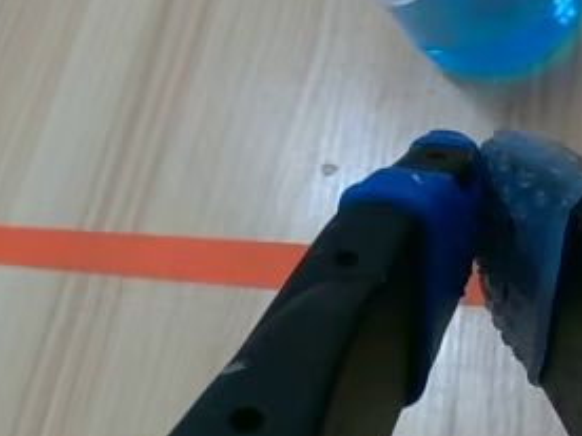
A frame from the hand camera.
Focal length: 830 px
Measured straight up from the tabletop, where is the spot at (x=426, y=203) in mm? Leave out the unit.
189
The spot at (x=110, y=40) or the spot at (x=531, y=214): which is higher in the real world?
spot at (x=531, y=214)
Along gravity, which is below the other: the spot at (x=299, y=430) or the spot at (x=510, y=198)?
spot at (x=510, y=198)
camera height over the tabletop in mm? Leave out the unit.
275
